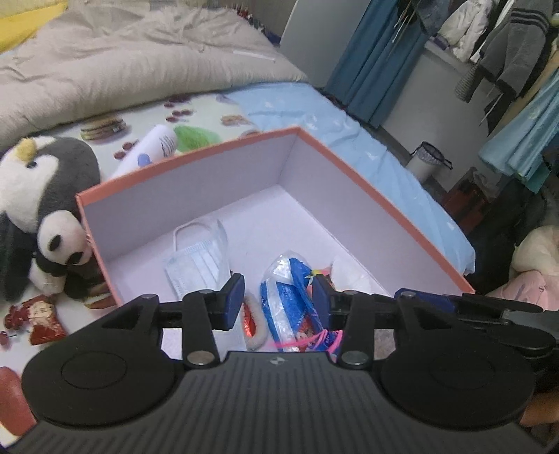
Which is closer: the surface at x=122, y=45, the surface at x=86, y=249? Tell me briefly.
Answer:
The surface at x=86, y=249, it seems.
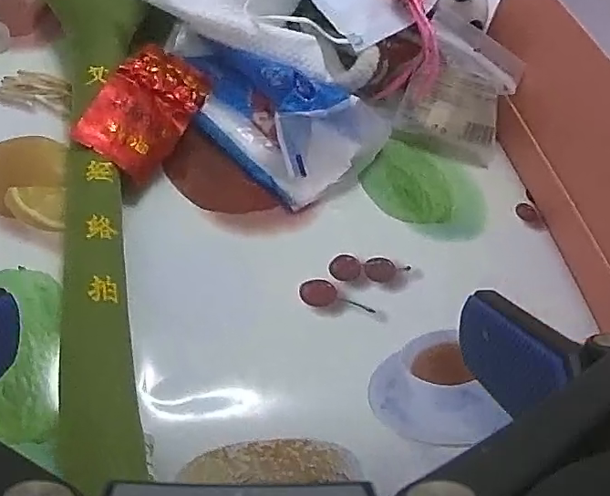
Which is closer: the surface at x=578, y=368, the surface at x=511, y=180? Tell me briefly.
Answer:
The surface at x=578, y=368, it seems.
